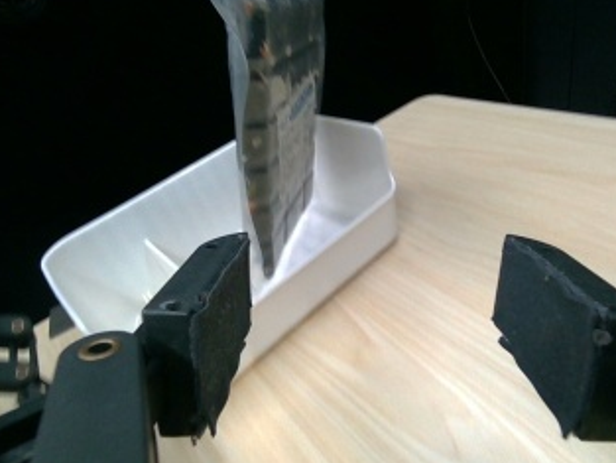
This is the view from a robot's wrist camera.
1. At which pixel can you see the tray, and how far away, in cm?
x=349, y=247, 31 cm
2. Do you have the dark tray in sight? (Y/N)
N
